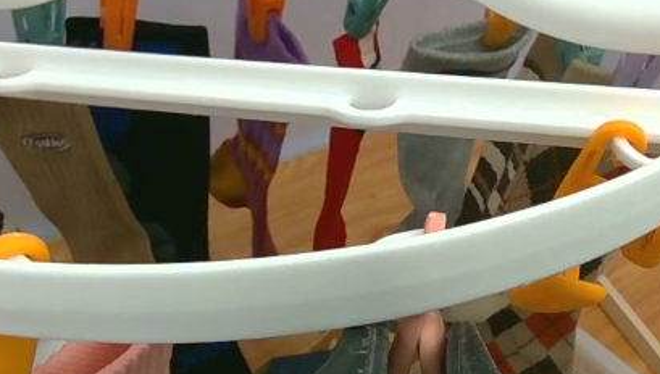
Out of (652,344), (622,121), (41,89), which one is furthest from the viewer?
(652,344)

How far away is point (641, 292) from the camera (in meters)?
0.756

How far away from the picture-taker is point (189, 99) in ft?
0.595

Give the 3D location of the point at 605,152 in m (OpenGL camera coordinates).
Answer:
(0.064, 0.008, -0.156)

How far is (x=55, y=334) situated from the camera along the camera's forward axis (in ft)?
0.400

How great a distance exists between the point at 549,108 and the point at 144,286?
0.331ft

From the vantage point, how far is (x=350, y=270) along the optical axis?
118 millimetres

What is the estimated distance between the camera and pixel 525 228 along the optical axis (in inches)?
4.93

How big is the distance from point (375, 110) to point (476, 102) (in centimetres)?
2.5

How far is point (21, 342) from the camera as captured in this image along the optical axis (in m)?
0.141

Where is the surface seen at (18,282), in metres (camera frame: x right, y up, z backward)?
(-0.050, -0.016, -0.118)

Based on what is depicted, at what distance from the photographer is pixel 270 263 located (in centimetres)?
11.5

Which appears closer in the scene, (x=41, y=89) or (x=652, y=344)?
(x=41, y=89)

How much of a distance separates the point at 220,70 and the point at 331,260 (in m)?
0.083

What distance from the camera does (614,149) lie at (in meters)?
0.153

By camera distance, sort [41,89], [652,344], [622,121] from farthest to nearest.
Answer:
1. [652,344]
2. [41,89]
3. [622,121]

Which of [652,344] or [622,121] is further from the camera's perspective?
[652,344]

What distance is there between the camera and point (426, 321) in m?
0.129

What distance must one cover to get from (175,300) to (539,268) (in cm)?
6.6

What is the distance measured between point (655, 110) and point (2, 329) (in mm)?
143

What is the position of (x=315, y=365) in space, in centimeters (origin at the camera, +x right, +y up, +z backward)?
(-0.9, -12.5, -48.7)
